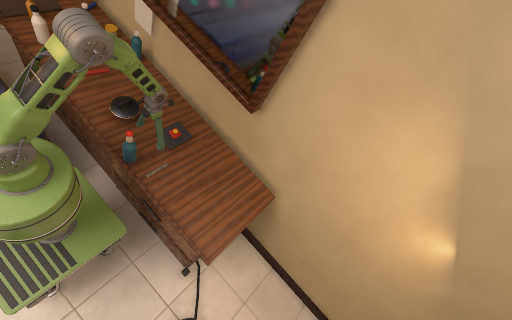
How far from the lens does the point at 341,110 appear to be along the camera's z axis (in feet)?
3.593

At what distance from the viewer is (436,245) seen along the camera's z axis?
1131 mm

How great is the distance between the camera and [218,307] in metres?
1.930

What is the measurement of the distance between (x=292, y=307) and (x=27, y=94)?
2.203 meters

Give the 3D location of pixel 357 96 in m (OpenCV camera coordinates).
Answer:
(0.400, -0.250, 1.020)

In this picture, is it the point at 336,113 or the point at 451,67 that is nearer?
the point at 451,67

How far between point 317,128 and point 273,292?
1.547 metres

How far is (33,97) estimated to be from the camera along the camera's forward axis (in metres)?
0.668

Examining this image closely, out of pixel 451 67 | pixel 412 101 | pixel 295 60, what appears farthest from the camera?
pixel 295 60

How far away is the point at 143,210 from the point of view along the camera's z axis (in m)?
1.672

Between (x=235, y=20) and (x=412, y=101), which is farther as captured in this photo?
(x=235, y=20)

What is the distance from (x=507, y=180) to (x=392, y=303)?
40.13 inches

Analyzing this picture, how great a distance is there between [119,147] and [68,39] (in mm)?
877

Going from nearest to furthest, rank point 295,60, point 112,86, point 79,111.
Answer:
point 295,60 → point 79,111 → point 112,86

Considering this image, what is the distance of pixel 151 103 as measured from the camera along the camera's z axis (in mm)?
1080

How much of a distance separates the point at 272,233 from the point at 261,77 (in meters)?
1.226

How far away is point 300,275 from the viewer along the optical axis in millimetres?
2043

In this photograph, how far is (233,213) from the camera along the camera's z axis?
58.72 inches

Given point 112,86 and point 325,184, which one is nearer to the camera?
point 325,184

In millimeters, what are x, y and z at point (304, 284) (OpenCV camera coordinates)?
(389, 997, 2076)

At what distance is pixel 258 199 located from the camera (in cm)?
159.8

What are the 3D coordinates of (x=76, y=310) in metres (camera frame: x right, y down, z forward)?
(-1.124, 0.942, 1.622)

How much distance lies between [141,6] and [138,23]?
0.567 ft
